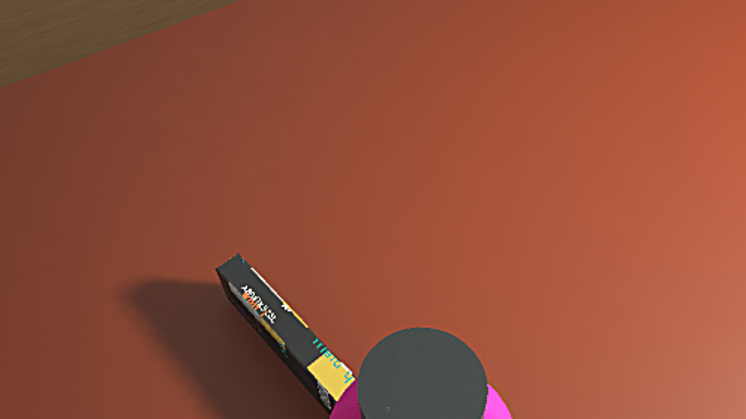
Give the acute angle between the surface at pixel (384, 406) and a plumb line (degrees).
90
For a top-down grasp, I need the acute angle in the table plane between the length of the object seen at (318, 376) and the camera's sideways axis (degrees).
49
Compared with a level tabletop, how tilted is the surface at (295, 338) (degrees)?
0
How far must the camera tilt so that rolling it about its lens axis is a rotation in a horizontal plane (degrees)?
40
